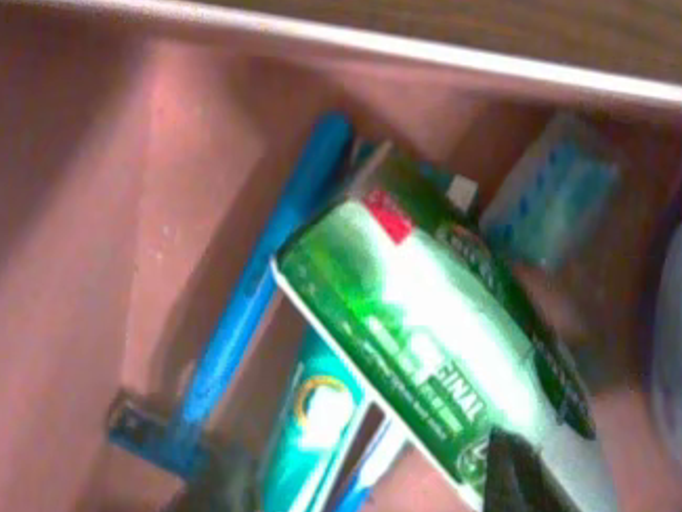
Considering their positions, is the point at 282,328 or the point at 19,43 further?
the point at 282,328

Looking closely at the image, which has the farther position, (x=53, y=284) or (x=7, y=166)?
(x=53, y=284)

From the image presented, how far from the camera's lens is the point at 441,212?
0.144 metres

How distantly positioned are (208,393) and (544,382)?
4.21 inches

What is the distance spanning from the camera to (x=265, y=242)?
0.192m

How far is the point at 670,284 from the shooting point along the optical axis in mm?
153

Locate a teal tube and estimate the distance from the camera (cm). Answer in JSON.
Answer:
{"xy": [301, 464], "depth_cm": 18.9}

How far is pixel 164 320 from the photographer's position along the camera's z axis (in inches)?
7.98

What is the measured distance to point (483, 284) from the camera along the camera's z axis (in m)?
0.136

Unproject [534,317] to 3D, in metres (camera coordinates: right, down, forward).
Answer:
(0.041, 0.013, 0.145)

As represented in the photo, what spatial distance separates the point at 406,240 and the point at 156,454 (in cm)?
12.4

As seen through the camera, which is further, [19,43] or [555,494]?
[19,43]

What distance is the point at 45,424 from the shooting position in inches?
6.54

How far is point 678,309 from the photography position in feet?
0.485

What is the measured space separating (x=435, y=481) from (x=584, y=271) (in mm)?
75

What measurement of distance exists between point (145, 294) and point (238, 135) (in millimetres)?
55

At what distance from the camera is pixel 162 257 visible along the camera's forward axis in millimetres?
199

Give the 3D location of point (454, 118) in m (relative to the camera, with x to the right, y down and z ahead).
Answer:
(0.030, -0.037, 0.181)
